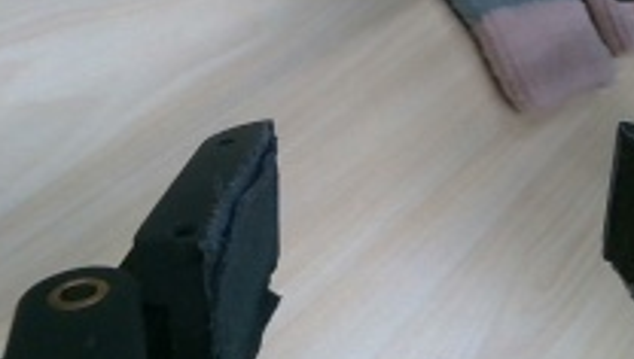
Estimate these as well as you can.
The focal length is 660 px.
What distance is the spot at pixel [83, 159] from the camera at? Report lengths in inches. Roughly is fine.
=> 9
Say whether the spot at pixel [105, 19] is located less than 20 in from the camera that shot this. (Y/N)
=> Y
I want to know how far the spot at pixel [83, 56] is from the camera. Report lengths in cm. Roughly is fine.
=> 23
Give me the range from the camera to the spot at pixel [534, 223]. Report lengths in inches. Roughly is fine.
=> 12
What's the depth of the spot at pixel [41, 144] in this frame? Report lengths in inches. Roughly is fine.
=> 9
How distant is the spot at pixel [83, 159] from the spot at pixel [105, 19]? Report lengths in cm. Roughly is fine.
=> 5
